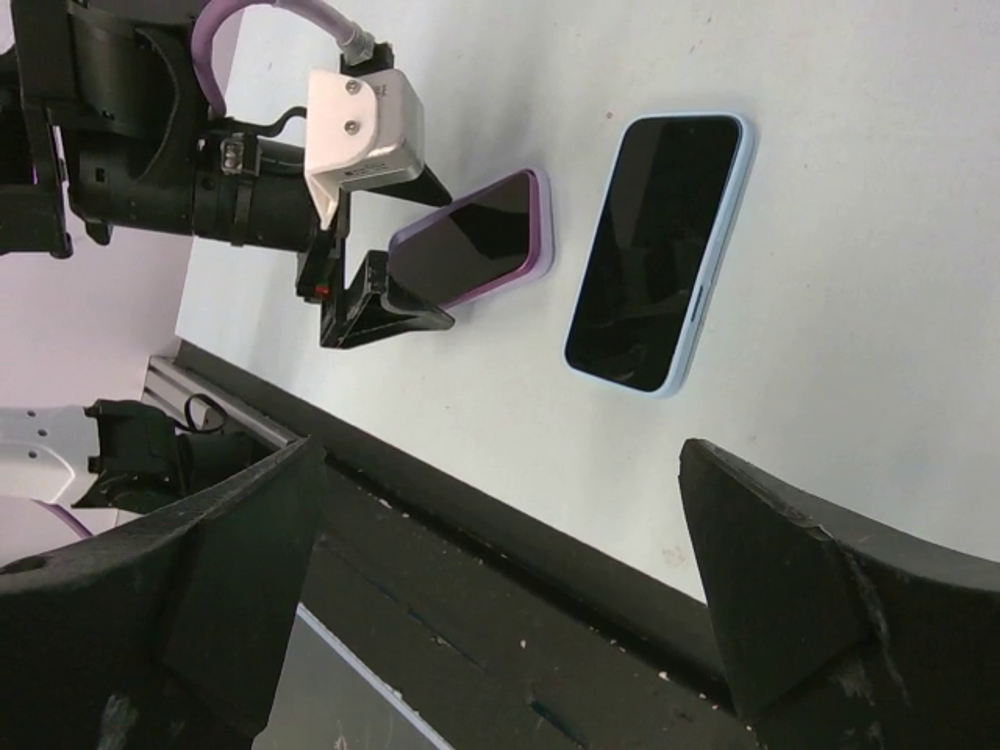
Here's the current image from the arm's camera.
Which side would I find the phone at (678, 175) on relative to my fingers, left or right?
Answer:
right
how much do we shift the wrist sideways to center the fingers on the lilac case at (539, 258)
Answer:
right 0.021 m
